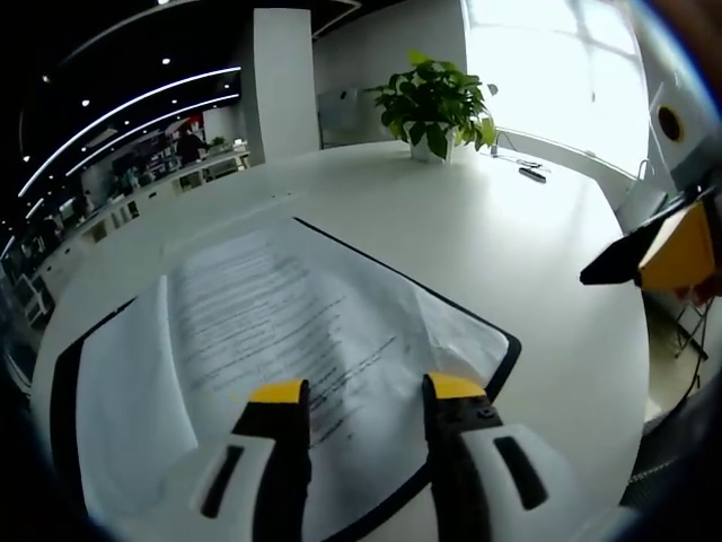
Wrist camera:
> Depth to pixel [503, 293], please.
roughly 0.184 m
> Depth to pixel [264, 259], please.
roughly 0.232 m
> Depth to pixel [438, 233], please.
roughly 0.273 m
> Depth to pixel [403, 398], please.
roughly 0.110 m
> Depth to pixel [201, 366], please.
roughly 0.125 m
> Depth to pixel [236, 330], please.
roughly 0.153 m
